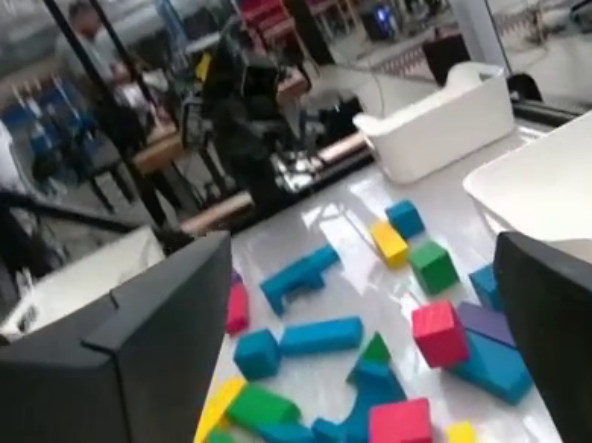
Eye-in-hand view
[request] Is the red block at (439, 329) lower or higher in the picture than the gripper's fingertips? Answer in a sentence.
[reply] In the picture, the red block at (439, 329) appears lower than the gripper's fingertips.
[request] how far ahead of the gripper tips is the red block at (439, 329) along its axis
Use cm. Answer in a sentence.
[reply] The axial distance from the jaws to the red block at (439, 329) is 17.3 cm.
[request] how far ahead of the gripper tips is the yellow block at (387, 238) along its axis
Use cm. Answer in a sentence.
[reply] The axial distance from the jaws to the yellow block at (387, 238) is 36.0 cm.
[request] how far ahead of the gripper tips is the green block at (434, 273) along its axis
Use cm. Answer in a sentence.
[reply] The axial distance from the jaws to the green block at (434, 273) is 27.0 cm.
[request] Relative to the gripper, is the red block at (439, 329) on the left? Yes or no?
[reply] no
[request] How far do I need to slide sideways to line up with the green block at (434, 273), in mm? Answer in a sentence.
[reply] To line the gripper up with the green block at (434, 273), it needs to move 92 mm right.
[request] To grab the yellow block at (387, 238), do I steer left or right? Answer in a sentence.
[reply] Compared with the jaws, the yellow block at (387, 238) is off to the right.
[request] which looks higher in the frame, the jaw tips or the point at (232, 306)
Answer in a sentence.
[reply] The jaw tips are higher in the frame.
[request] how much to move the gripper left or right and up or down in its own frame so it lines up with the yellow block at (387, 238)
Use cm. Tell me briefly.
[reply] The gripper should go 6.4 cm right and 19.2 cm down.
